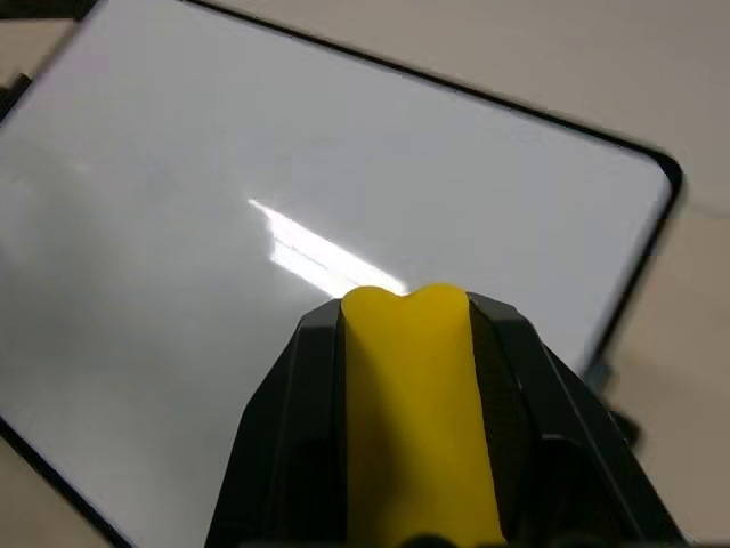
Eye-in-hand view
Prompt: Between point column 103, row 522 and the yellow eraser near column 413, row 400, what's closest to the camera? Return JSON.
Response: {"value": "yellow eraser near column 413, row 400"}

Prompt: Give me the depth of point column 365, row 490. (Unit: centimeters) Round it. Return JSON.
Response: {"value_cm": 8}

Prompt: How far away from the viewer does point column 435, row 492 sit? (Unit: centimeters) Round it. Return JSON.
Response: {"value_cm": 8}

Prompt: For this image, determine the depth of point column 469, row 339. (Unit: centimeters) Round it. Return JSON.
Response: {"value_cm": 9}

